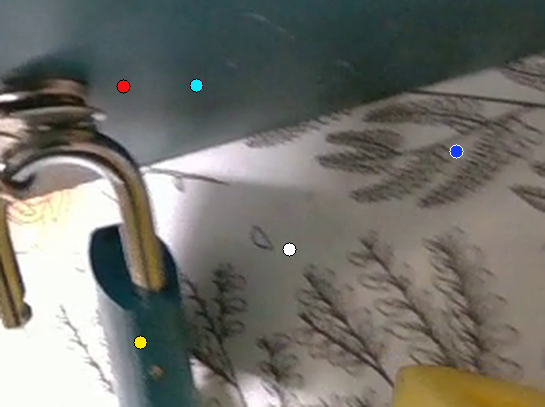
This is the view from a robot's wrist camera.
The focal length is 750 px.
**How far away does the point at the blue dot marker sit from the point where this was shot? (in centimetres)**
Approx. 10.2cm.

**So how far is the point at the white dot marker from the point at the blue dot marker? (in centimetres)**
Approx. 2.8cm.

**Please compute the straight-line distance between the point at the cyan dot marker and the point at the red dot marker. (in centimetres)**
Approx. 0.8cm.

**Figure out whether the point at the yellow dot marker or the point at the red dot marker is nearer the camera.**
The point at the red dot marker.

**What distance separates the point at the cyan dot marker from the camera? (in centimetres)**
Approx. 7.8cm.

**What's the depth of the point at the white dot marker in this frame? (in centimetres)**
Approx. 11.3cm.

